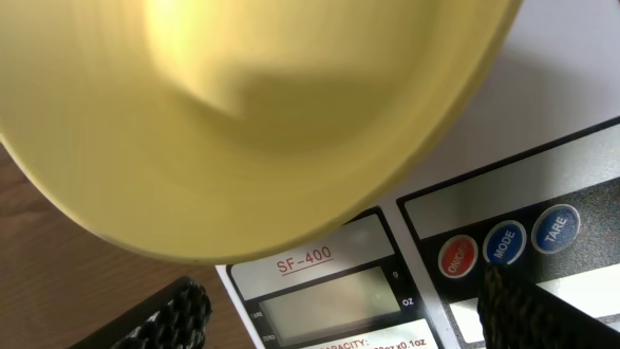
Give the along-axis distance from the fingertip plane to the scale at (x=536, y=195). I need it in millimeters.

14mm along the approach axis.

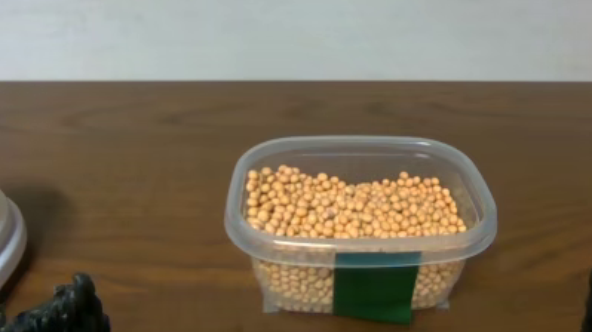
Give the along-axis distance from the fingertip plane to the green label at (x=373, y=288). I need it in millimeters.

144mm along the approach axis.

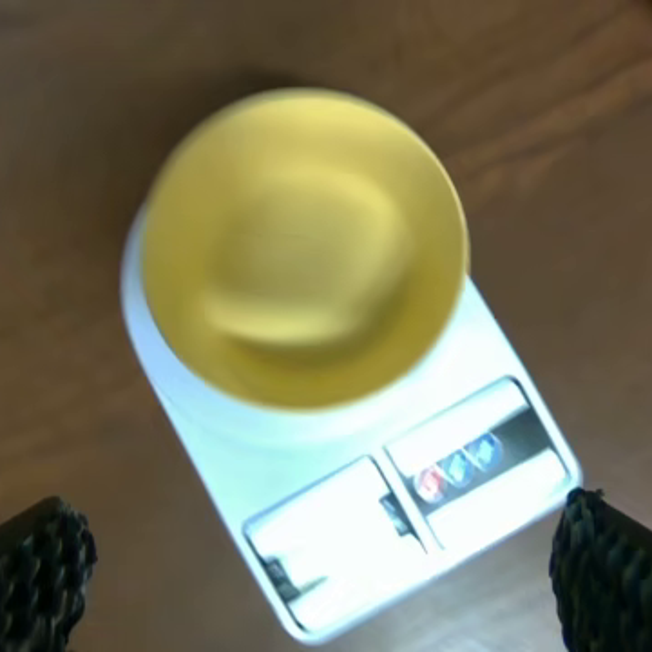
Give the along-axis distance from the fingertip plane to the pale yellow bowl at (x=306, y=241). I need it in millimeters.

169mm along the approach axis.

